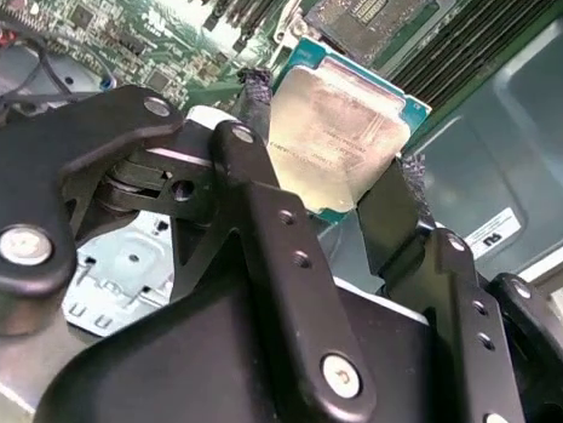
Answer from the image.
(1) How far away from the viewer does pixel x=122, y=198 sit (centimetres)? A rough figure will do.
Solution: 10 centimetres
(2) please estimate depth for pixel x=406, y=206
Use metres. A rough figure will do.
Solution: 0.13 metres
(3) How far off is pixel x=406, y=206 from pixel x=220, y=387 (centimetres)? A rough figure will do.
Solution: 9 centimetres
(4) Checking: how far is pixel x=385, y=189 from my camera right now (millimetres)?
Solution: 147 millimetres
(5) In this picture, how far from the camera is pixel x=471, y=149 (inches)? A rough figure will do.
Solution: 11 inches
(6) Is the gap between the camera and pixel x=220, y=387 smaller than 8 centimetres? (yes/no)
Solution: yes
